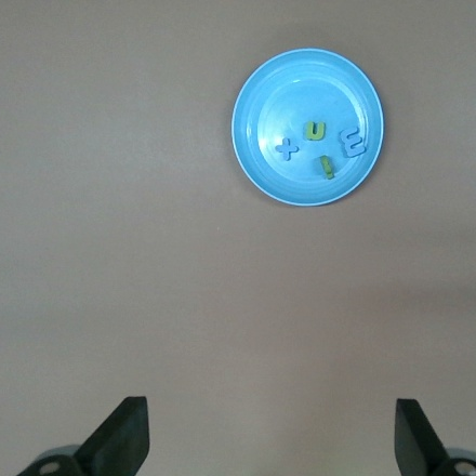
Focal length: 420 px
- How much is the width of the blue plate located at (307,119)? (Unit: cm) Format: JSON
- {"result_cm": 20}
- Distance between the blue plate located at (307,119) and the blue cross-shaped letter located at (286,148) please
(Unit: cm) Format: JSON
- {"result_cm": 5}
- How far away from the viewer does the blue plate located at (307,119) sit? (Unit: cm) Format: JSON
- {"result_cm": 56}
